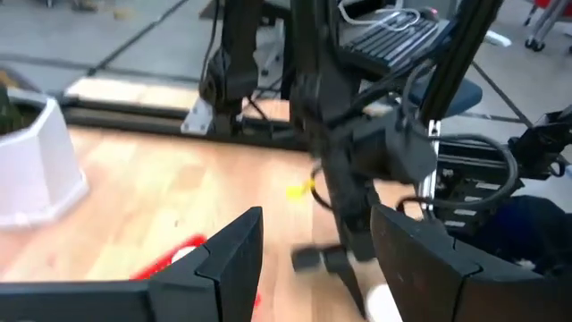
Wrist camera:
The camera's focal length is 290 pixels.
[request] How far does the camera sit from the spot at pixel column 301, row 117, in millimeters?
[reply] Roughly 335 mm.
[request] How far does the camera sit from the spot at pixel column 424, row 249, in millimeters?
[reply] Roughly 71 mm.
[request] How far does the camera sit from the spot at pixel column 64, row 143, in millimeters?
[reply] Roughly 393 mm.
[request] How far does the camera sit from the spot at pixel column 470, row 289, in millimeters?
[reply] Roughly 56 mm.
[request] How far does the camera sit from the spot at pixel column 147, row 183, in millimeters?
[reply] Roughly 471 mm.
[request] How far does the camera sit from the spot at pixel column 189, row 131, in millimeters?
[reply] Roughly 547 mm.
